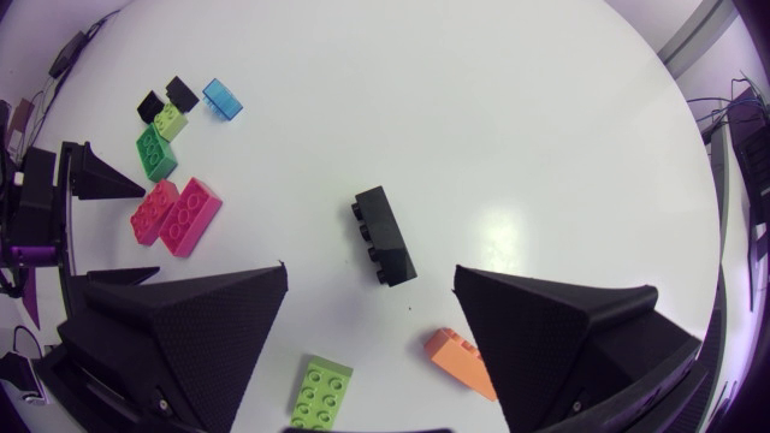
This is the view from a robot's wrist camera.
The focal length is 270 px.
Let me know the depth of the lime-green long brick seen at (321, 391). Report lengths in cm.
15.8 cm
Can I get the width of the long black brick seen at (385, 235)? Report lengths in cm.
2.2 cm
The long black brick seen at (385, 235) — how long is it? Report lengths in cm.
6.2 cm
